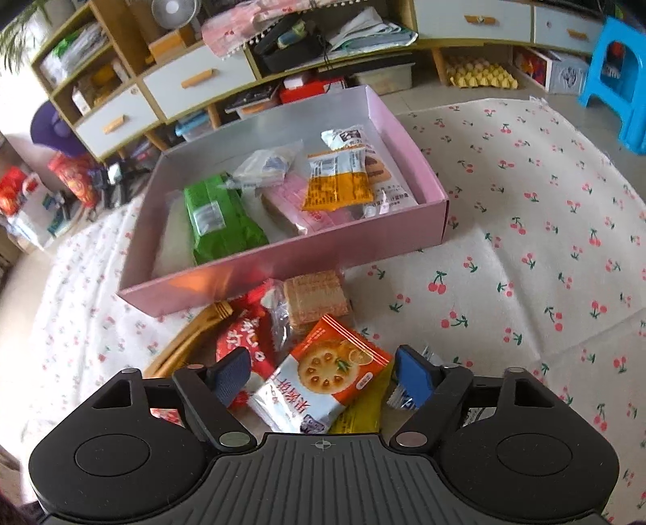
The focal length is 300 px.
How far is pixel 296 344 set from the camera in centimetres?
18.2

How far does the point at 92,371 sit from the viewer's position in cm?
22.6

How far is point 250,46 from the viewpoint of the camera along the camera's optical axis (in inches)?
28.29

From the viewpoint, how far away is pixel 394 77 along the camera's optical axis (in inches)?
34.45

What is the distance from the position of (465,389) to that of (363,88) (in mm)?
312

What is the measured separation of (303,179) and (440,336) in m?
0.16

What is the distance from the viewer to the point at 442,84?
0.90 metres

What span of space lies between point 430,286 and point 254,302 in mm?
121

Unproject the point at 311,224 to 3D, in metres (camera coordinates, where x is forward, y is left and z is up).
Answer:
(0.210, 0.009, 0.038)

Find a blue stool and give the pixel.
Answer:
[618, 77]

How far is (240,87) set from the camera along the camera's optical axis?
83.9cm

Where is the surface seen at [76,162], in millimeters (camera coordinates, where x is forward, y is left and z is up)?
(955, 1134, 536)

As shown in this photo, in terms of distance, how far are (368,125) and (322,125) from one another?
5.1cm

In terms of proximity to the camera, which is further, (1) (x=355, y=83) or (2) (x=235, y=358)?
(1) (x=355, y=83)

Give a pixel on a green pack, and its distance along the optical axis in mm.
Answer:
(218, 218), 206 mm

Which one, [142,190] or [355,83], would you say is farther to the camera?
[142,190]

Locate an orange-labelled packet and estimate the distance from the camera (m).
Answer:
(339, 178), 0.212 m

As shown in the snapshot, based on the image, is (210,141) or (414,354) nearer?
(414,354)

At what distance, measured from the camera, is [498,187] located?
223 mm

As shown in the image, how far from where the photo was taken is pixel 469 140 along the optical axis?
26.1cm

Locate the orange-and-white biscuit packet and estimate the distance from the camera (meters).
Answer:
(319, 380), 0.149 meters
